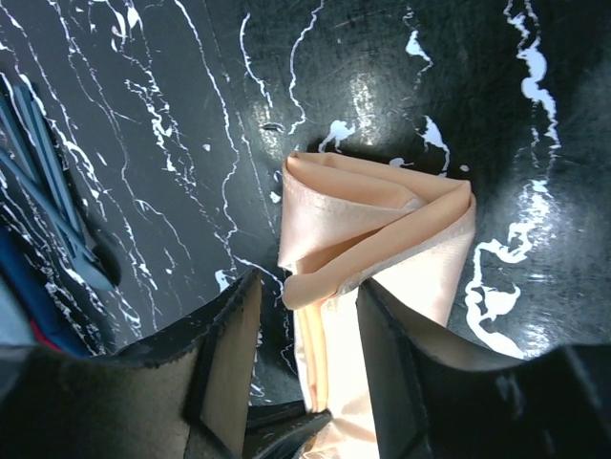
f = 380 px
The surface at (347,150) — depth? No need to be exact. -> Around 17 centimetres
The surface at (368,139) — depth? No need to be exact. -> Around 17 centimetres
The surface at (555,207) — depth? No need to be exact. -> Around 14 centimetres
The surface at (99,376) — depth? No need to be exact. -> Around 4 centimetres
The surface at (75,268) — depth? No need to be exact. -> Around 34 centimetres
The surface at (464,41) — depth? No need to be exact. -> Around 13 centimetres
